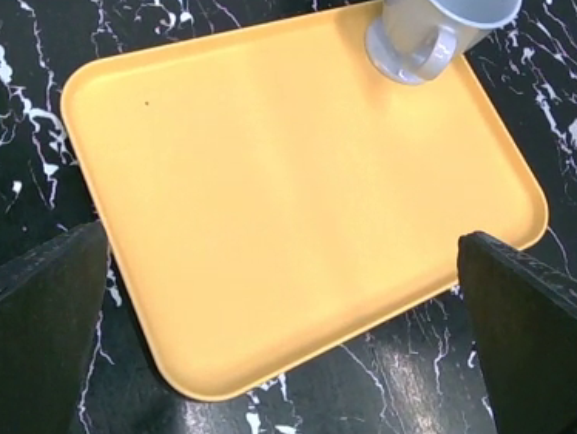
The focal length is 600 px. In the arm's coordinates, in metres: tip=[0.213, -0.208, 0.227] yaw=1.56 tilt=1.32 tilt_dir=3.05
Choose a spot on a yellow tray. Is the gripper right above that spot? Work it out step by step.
Yellow tray: pixel (286, 193)
Where the gripper would land: (167, 357)
Offset right in the image: about 0.067 m
Offset up in the image: about 0.109 m
Image right, in the arm's axes = (cos(yaw), sin(yaw)) = (cos(1.56), sin(1.56)) = (0.011, 1.000)
Image up, in the arm's axes = (-sin(yaw), cos(yaw)) = (-1.000, 0.011)
Move = offset right * image right + offset up * image up = 0.067 * (0.011, 1.000) + 0.109 * (-1.000, 0.011) = (-0.108, 0.068) m
Target = tip + move = (0.213, -0.208) + (-0.108, 0.068) = (0.105, -0.140) m
Distance to move = sqrt((-0.108)^2 + 0.068^2) = 0.128 m
Lined up (within 0.02 m)? 0.128 >= 0.02, so no
